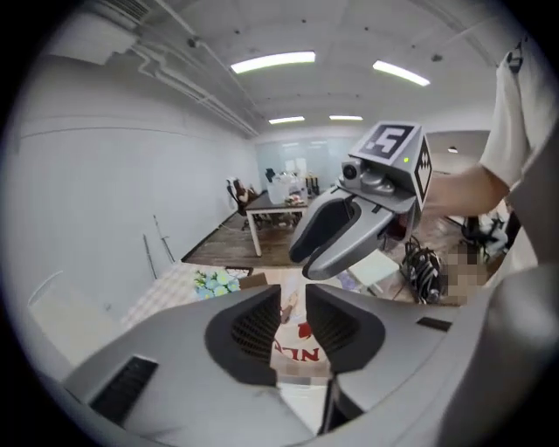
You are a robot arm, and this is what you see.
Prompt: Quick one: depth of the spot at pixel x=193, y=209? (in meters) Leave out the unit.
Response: 2.05

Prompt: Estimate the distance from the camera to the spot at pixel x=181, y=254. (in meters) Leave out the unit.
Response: 1.72

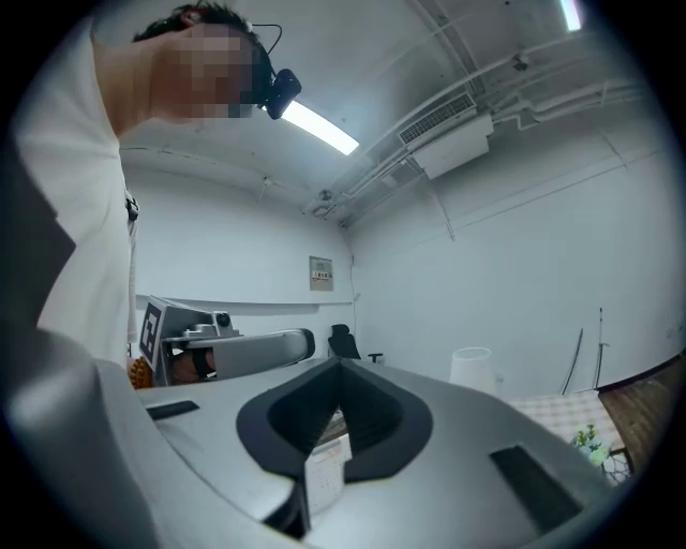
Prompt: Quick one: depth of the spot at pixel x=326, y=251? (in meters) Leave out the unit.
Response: 2.61

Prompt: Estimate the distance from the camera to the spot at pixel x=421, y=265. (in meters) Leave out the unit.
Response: 1.89

